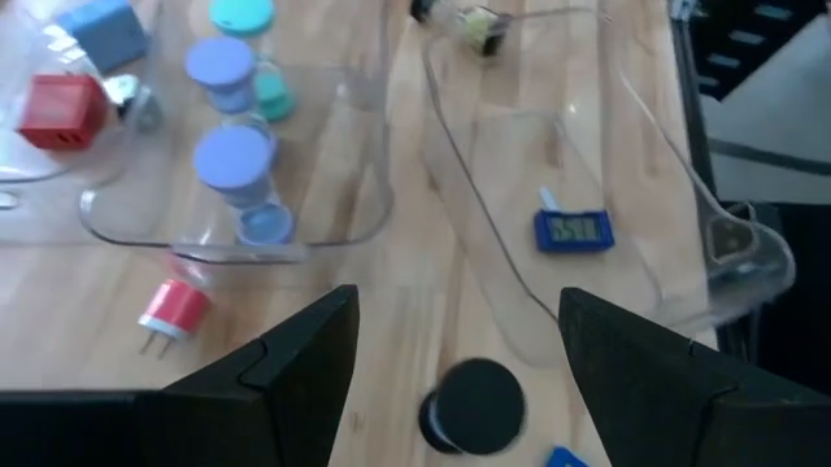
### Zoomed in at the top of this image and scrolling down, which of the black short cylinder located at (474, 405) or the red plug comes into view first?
The red plug.

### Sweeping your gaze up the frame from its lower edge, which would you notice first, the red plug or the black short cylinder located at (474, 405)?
The black short cylinder.

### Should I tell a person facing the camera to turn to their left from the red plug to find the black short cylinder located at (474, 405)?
Yes.

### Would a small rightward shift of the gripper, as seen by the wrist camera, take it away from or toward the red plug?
Away from.

